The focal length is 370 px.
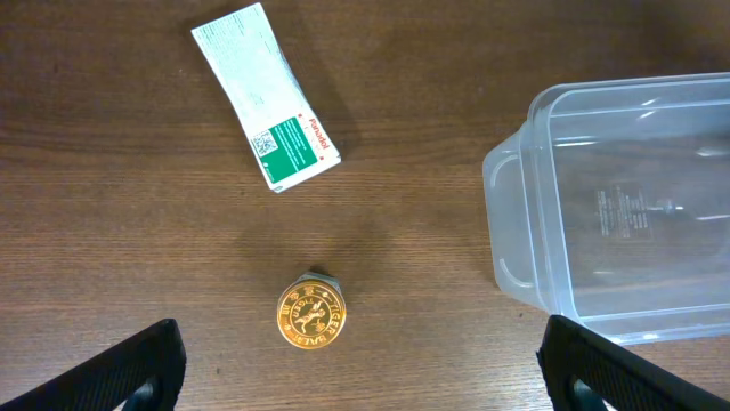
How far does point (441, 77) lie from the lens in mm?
290

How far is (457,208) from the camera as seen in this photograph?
0.279m

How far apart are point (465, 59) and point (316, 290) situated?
0.700 feet

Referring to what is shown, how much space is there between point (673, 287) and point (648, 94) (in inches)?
6.86

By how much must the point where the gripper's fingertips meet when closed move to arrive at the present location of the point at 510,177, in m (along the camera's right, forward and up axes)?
(0.094, 0.144, 0.053)

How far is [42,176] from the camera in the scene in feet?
0.846

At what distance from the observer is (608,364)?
0.071m

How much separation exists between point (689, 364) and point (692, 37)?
0.882 feet

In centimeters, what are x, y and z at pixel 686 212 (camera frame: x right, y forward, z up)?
(25.6, 29.4, -0.5)

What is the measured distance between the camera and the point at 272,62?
0.246 metres

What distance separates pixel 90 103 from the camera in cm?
26.6

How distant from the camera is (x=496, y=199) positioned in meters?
0.268

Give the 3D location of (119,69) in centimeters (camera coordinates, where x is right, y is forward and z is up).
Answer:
(-18.3, 27.1, 10.2)

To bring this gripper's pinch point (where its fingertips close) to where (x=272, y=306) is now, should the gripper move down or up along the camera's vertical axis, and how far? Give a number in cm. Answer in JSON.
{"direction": "down", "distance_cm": 3.6}

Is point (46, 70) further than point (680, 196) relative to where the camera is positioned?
No

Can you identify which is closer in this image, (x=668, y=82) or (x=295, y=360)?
(x=668, y=82)

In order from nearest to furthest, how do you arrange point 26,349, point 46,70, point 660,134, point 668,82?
point 668,82 → point 26,349 → point 46,70 → point 660,134

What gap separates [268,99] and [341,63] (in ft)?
0.242

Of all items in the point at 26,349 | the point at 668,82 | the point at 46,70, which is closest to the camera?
the point at 668,82

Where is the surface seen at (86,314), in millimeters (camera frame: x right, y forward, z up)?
(-192, 250, -73)

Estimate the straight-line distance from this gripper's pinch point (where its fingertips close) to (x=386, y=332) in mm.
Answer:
179

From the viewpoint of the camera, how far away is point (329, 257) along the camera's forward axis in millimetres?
267

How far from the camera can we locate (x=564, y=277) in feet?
0.551

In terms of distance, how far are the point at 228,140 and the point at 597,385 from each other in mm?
261

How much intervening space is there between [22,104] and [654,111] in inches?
16.87

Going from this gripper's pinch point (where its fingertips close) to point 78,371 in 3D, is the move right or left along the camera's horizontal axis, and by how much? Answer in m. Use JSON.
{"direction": "left", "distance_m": 0.052}
